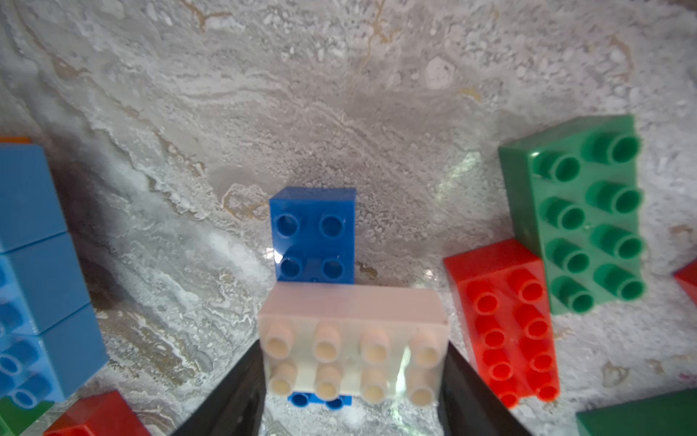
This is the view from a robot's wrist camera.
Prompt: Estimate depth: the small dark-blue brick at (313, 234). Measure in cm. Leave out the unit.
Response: 9.3

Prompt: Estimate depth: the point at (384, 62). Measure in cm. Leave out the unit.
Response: 9.1

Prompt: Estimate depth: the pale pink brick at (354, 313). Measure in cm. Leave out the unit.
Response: 8.3

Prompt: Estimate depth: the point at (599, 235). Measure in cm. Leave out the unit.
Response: 8.6

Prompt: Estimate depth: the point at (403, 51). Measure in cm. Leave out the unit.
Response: 9.0

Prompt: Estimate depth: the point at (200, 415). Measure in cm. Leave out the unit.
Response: 6.1

